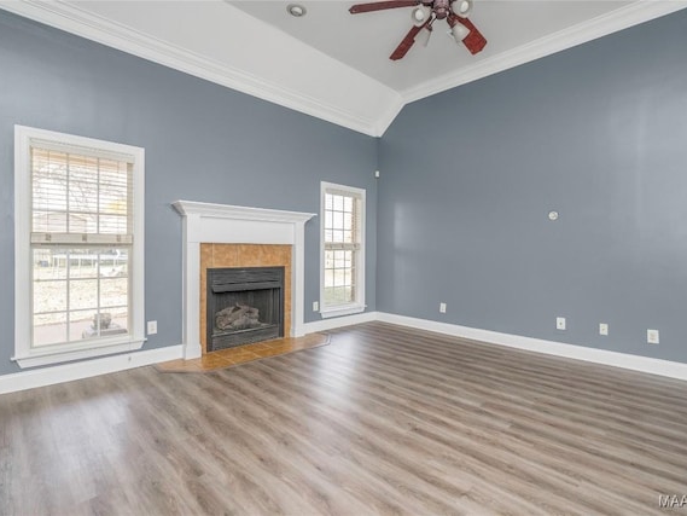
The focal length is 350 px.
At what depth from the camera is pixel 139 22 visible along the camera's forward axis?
3312mm

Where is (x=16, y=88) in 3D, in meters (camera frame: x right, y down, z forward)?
(-2.64, -1.36, 2.86)

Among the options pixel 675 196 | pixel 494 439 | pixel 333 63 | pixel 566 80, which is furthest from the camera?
pixel 333 63

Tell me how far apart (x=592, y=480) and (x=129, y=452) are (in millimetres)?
2521

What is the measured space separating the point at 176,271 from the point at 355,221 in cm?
289

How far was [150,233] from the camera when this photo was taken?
3.58 m

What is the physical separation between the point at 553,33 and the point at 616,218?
2.17 meters

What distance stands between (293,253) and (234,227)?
897 mm

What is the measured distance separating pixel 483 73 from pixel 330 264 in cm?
334

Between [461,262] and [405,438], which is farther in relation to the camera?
[461,262]

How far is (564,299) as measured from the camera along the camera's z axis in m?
3.88

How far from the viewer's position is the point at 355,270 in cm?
572

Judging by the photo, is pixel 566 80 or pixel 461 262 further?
pixel 461 262

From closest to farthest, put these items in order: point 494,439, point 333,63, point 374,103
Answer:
point 494,439 < point 333,63 < point 374,103

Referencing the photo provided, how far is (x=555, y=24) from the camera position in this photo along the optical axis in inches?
146

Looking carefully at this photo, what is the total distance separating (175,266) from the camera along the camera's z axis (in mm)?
3747

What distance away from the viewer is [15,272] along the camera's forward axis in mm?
2867

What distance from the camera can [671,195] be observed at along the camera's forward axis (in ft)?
10.6

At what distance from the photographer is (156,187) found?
3605 mm

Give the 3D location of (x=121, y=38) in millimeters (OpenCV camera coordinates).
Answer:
(-2092, -2070, 3322)

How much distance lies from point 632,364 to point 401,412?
2625 mm

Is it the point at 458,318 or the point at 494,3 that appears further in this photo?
the point at 458,318

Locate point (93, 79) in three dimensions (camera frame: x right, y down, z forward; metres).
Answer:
(-2.28, -1.63, 3.22)
